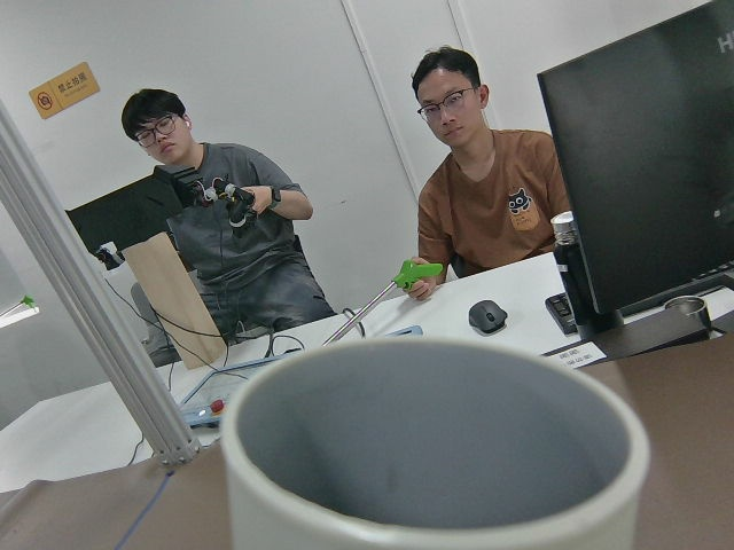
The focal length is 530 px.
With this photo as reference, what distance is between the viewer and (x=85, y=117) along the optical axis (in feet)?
8.755

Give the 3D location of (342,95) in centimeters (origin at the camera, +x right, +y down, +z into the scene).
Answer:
(-12.0, -82.1, 244.9)

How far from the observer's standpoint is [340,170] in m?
2.575

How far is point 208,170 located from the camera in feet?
6.060

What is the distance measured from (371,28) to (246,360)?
1632mm

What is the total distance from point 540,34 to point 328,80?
0.938m

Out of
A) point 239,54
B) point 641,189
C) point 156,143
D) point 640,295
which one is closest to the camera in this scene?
point 641,189

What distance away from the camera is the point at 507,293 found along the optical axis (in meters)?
1.183

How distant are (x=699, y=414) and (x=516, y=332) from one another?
49.5cm

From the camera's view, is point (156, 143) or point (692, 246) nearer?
point (692, 246)

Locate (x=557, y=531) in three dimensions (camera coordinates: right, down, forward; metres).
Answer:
(0.030, 0.041, 0.084)

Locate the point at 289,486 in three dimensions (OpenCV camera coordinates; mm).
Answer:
(-20, 55, 136)

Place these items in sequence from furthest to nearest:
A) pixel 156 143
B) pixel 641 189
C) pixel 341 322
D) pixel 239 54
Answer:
pixel 239 54 > pixel 156 143 > pixel 341 322 > pixel 641 189

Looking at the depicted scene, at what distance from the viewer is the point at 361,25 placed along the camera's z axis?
2323 mm

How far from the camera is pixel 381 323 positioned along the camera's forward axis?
4.270 feet

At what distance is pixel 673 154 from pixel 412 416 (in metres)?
0.627

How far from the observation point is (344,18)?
232.7 centimetres

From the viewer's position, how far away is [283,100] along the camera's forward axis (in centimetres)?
249.6

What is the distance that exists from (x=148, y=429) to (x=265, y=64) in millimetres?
2039

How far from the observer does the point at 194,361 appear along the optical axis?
1.534 meters

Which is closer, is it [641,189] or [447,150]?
[641,189]

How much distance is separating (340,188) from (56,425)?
5.138 ft

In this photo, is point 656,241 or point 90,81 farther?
point 90,81
